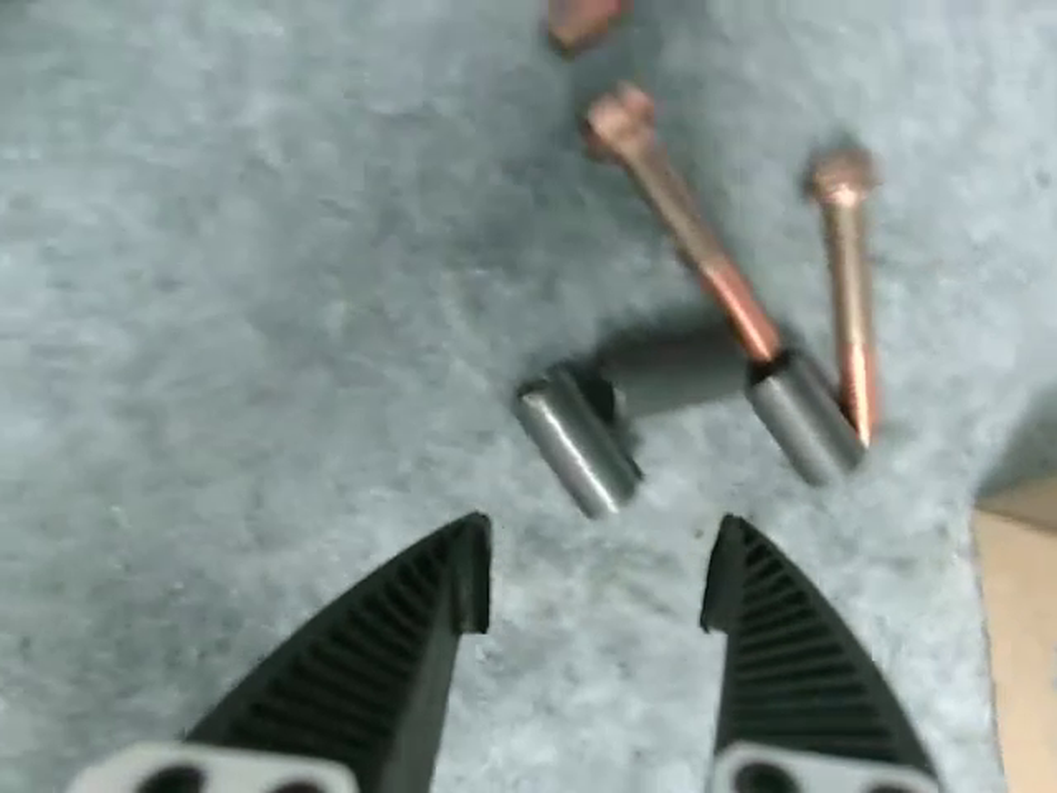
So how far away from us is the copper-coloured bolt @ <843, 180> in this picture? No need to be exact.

Depth: 19 cm.

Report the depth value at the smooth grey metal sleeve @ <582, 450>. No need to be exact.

The camera is 17 cm from the smooth grey metal sleeve @ <582, 450>.

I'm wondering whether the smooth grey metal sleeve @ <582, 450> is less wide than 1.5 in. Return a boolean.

True

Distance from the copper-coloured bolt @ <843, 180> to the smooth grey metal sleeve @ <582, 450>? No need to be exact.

Straight line: 9 cm.

